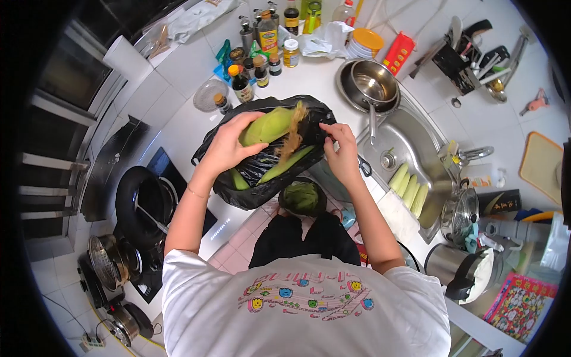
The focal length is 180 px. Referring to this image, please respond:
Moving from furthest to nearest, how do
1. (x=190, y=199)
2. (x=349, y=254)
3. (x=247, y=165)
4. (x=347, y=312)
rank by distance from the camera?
(x=247, y=165) → (x=349, y=254) → (x=190, y=199) → (x=347, y=312)

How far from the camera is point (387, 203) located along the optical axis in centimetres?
62.5

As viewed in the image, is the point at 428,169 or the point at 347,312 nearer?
the point at 347,312

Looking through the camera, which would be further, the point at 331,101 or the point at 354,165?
the point at 331,101

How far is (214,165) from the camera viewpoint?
0.293 m

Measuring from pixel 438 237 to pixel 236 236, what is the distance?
133.3 centimetres

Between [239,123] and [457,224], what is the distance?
1.008m

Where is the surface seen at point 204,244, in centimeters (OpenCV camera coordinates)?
(-77.9, 51.3, 133.1)

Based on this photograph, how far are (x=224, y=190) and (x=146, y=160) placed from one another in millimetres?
506

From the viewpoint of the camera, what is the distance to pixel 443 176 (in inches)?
30.51

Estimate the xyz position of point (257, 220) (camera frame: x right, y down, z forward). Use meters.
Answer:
(-0.296, 0.274, 1.341)

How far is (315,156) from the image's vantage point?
483 millimetres

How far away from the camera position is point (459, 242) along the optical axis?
55.3cm

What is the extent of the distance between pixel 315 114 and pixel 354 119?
0.809 feet

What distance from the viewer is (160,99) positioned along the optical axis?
19.32 inches

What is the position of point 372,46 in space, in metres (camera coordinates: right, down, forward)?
(0.289, -0.523, 0.503)

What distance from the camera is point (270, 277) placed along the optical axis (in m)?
0.274

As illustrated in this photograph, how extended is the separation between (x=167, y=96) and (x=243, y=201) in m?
0.508

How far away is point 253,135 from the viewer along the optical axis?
323mm

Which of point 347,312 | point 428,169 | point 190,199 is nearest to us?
point 347,312

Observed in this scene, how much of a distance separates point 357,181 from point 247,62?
21.01 inches

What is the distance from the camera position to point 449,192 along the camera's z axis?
2.586 feet

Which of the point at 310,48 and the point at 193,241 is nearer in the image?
the point at 193,241
